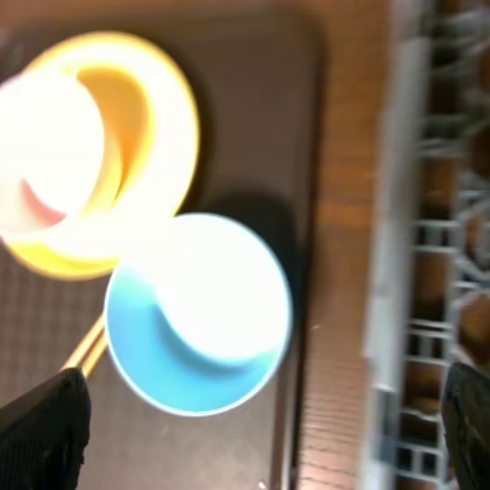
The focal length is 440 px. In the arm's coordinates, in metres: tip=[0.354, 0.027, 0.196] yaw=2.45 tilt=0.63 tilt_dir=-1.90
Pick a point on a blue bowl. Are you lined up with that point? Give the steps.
Blue bowl: at (196, 313)
Going straight down, the gripper lands at: (337, 342)
Offset right in the image ≈ -0.095 m
Offset up in the image ≈ 0.019 m
Image right, in the arm's axes = (cos(yaw), sin(yaw)) = (cos(2.45), sin(2.45)) = (-0.770, 0.638)
Image up, in the arm's axes = (-sin(yaw), cos(yaw)) = (-0.638, -0.770)
Move = offset right × image right + offset up × image up = -0.095 × (-0.770, 0.638) + 0.019 × (-0.638, -0.770) = (0.061, -0.075) m
Goal = tip + move = (0.354, 0.027) + (0.061, -0.075) = (0.415, -0.048) m
Distance to move = √(0.061² + (-0.075)²) = 0.097 m
Lined up (within 0.02 m)? 0.097 ≥ 0.02, so no
